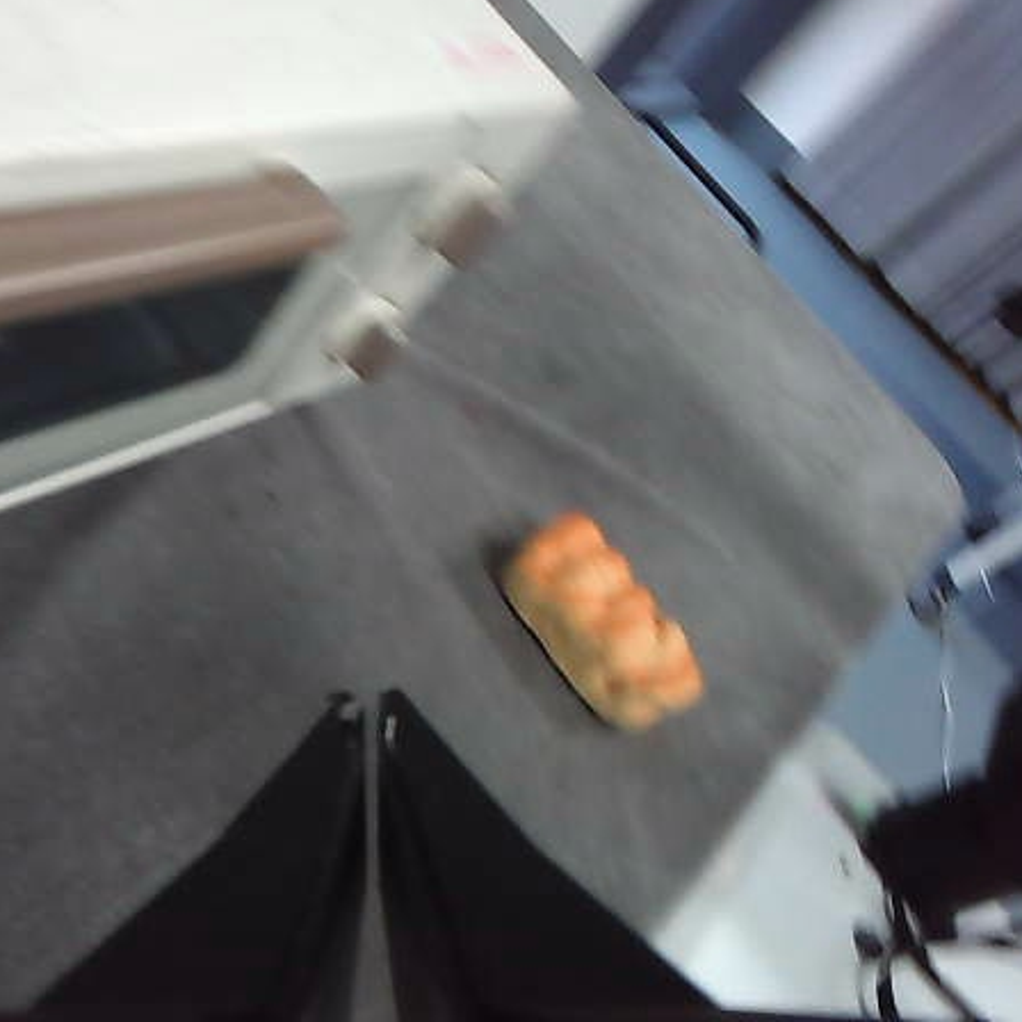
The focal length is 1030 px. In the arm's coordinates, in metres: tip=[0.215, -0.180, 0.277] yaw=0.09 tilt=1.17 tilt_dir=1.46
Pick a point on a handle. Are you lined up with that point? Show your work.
Handle: pixel (85, 254)
Going straight down, the gripper lands: below the image
Error right in the image: about -0.048 m
Error up in the image: about 0.133 m
Image right, in the arm's axes = (cos(yaw), sin(yaw)) = (cos(0.09), sin(0.09)) = (0.996, 0.090)
Image up, in the arm's axes = (-sin(yaw), cos(yaw)) = (-0.090, 0.996)
Move = error right * image right + error up * image up = -0.048 * (0.996, 0.090) + 0.133 * (-0.090, 0.996) = (-0.060, 0.128) m
New position = tip + move = (0.215, -0.180) + (-0.060, 0.128) = (0.155, -0.052) m
Length of the move = sqrt((-0.060)^2 + 0.128^2) = 0.141 m
Lined up (within 0.02 m)? 0.141 >= 0.02, so no
